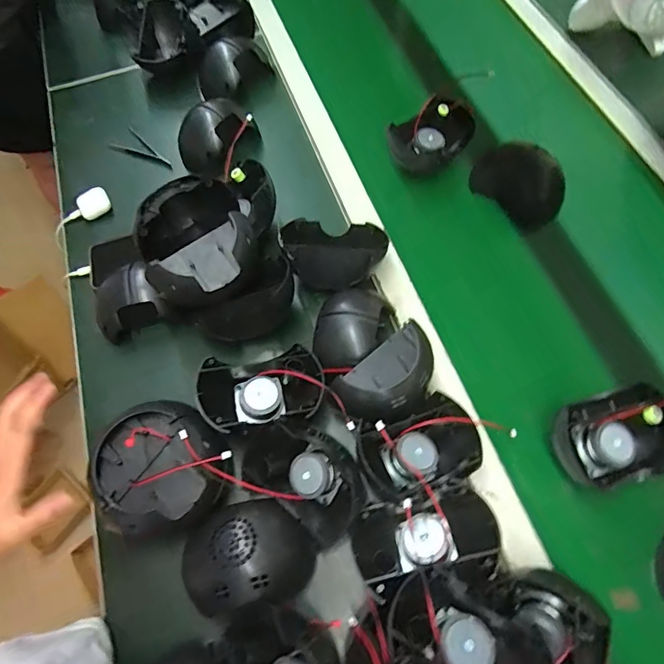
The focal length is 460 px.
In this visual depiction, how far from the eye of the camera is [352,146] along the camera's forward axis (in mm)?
1789

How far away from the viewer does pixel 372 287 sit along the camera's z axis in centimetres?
57.2

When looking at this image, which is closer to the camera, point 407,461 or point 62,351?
point 407,461

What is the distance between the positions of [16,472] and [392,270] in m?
0.452

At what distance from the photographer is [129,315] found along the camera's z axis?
546 millimetres

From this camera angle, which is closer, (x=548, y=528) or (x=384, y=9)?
(x=548, y=528)

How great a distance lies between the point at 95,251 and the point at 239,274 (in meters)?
0.259

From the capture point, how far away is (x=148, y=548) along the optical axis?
18.92 inches

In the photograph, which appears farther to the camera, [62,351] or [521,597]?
[62,351]

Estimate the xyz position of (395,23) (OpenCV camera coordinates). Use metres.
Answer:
(0.172, -0.832, 1.241)

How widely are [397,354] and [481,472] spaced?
0.156m

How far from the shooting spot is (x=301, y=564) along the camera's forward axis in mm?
462

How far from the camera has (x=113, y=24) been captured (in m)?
0.798

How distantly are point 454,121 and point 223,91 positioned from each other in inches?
15.00

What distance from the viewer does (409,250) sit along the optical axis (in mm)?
769

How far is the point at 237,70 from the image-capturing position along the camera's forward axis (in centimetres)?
74.3

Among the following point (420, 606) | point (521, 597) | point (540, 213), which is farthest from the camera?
point (540, 213)

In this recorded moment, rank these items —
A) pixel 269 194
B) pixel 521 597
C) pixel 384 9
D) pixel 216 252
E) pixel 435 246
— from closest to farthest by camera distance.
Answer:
1. pixel 521 597
2. pixel 216 252
3. pixel 269 194
4. pixel 435 246
5. pixel 384 9

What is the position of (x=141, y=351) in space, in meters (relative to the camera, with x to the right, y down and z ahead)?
(-0.244, 0.025, 0.589)

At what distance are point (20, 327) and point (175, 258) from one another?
73.6 cm

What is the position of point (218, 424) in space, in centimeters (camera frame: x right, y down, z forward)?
(-11.4, 9.2, 46.1)

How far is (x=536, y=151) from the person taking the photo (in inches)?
24.38

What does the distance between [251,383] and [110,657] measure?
27.7 cm
